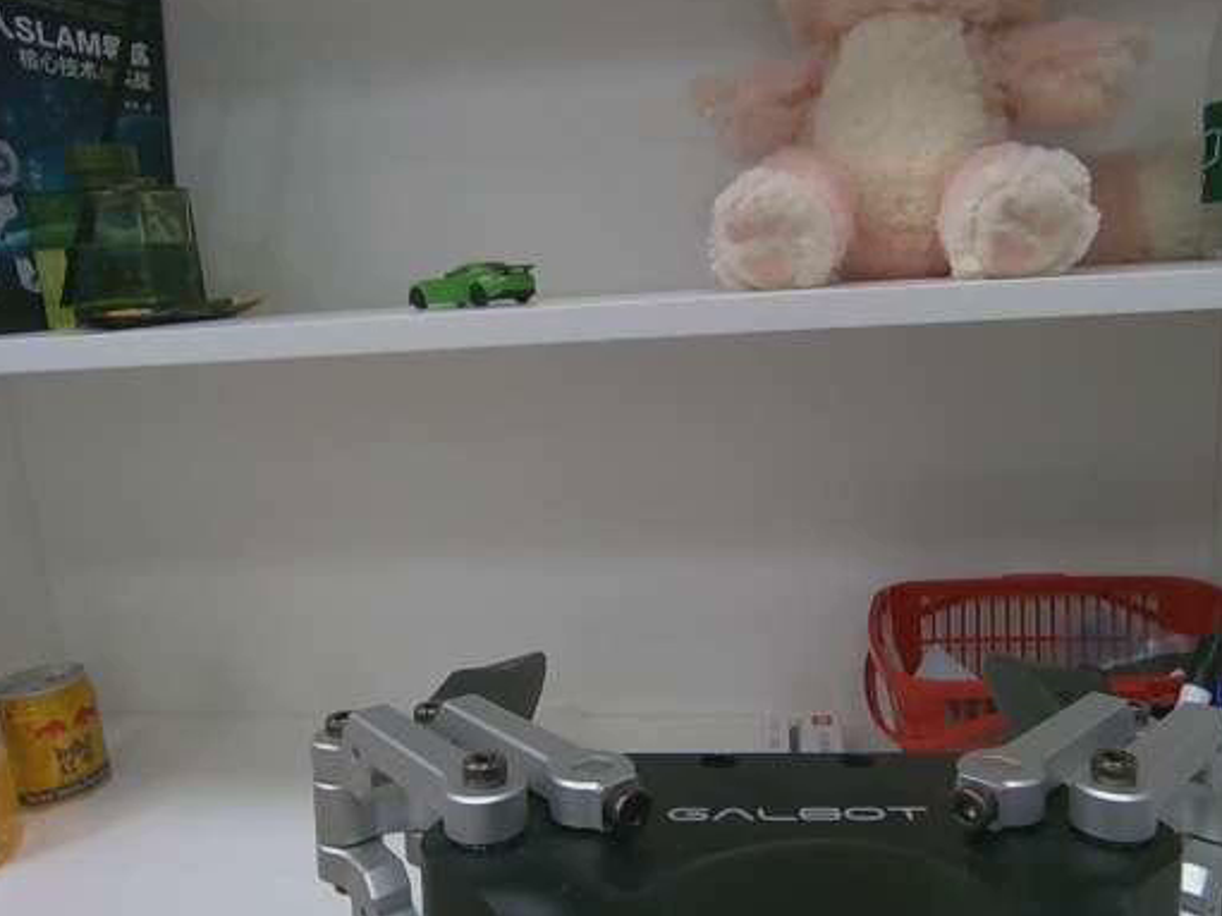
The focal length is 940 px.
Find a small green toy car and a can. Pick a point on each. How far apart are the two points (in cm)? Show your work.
Small green toy car: pixel (479, 285), depth: about 52.7 cm
Can: pixel (49, 704), depth: about 67.7 cm
Difference across the image: about 44.8 cm
Depth difference = 67.7 - 52.7 = 15.0 cm
Total distance = sqrt(difference across the image^2 + depth difference^2) = sqrt(44.8^2 + 15.0^2) = 47.2 cm
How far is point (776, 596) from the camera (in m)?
0.739
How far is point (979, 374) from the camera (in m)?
0.684
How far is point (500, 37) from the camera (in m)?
0.675
